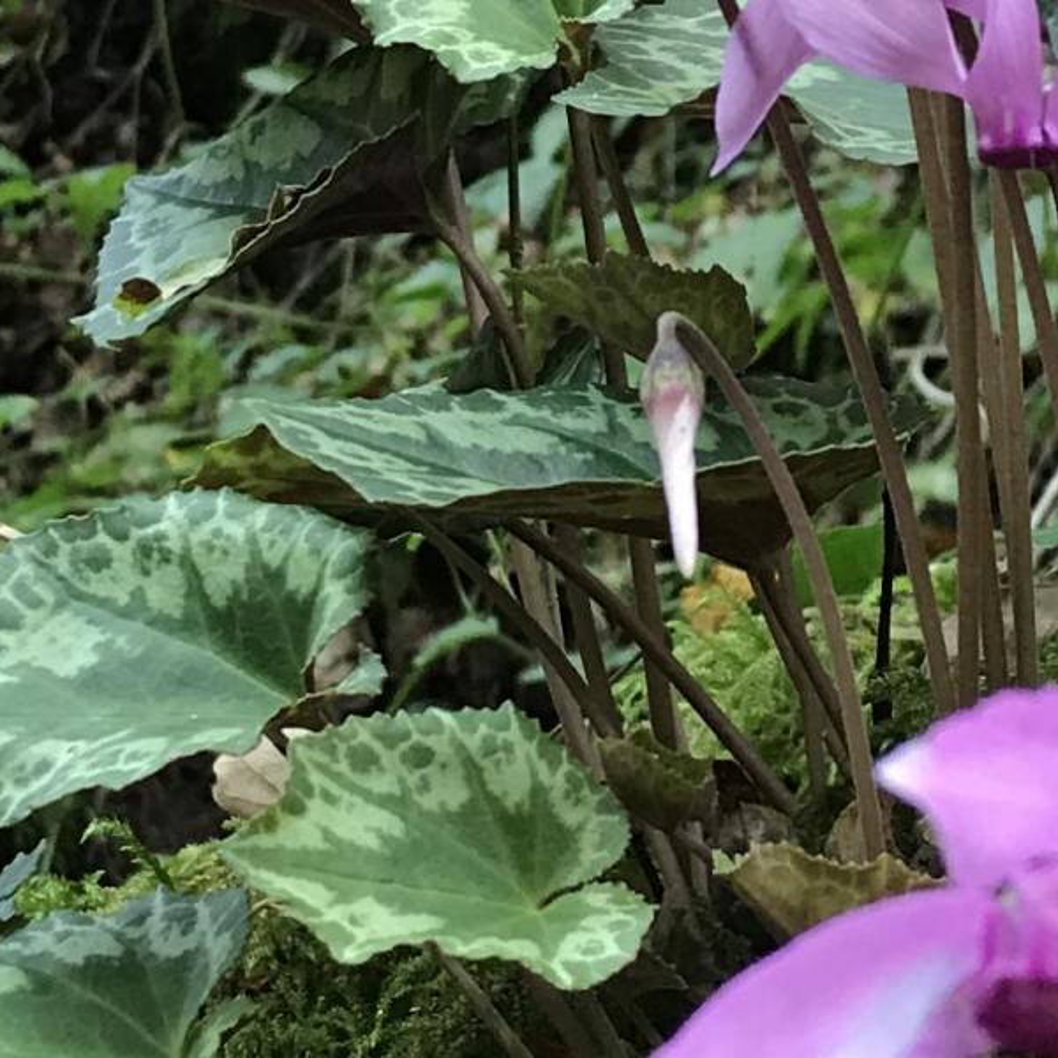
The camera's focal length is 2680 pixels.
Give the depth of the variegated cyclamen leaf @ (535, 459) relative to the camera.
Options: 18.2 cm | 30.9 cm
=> 30.9 cm
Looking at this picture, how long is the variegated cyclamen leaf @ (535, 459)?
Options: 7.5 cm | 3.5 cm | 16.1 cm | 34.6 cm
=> 7.5 cm
